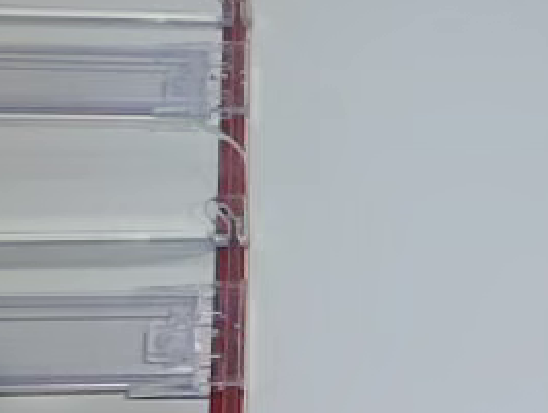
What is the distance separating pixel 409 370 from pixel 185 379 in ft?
0.240

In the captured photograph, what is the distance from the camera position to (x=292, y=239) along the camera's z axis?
36.3cm

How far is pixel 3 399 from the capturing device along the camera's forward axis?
32.7 centimetres

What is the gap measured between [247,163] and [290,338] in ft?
0.264

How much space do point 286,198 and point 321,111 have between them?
0.156 feet

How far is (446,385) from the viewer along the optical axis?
1.070 feet

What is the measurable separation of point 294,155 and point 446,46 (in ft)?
0.301

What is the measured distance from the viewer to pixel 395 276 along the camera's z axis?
0.352 m

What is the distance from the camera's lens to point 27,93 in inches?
16.48

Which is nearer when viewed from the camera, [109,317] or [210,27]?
[109,317]

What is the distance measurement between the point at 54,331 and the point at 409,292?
11.9 centimetres

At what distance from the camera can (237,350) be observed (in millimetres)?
336

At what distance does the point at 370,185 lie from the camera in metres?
0.379

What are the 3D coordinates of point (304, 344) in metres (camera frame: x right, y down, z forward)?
(0.010, 0.046, 0.335)

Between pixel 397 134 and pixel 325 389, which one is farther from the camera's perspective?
pixel 397 134

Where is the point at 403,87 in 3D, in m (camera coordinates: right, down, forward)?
(0.053, -0.049, 0.414)

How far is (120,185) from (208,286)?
55 mm

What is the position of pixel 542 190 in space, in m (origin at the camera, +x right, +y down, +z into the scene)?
(0.103, -0.007, 0.378)

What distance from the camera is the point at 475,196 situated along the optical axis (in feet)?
1.235

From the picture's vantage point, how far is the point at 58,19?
0.443 metres

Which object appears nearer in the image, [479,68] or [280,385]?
[280,385]
